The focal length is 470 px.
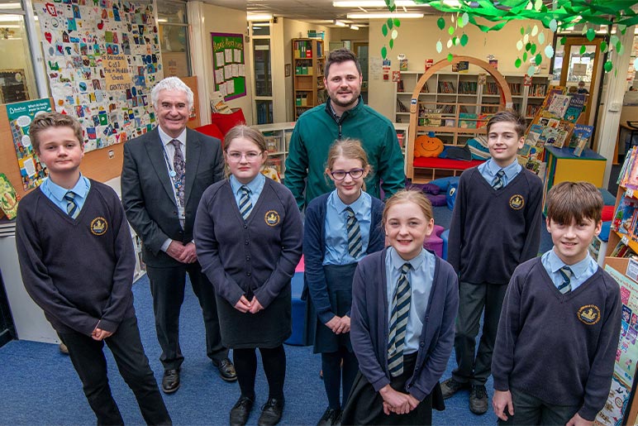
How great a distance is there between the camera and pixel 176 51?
572 cm

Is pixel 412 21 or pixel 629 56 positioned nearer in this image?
pixel 629 56

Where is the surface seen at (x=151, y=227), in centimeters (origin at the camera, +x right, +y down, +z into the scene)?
(-87, 7, 244)

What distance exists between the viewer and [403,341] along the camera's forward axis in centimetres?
174

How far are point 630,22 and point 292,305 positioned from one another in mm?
2550

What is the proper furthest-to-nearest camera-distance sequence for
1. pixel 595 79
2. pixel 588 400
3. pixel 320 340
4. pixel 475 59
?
pixel 595 79, pixel 475 59, pixel 320 340, pixel 588 400

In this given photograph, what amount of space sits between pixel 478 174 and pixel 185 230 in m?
1.55

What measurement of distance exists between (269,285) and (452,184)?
4580 mm

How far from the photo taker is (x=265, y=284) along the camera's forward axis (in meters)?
2.19

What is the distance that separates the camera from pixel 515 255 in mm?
2355

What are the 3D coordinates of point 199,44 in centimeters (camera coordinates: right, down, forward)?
(-151, -214, 599)

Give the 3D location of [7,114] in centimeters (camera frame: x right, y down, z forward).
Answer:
(-207, -65, 313)

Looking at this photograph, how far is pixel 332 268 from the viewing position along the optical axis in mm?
2137

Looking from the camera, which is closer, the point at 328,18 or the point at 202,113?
the point at 202,113

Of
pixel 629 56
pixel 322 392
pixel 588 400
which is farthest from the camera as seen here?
pixel 629 56

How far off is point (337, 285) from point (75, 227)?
1145 millimetres

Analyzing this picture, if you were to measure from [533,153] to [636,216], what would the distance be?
3.48 metres

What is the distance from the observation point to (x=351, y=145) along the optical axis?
207 centimetres

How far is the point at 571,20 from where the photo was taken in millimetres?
2789

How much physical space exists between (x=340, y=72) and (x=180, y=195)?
1.04 m

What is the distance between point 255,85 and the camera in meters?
10.3

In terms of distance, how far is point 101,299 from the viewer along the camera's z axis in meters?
2.04
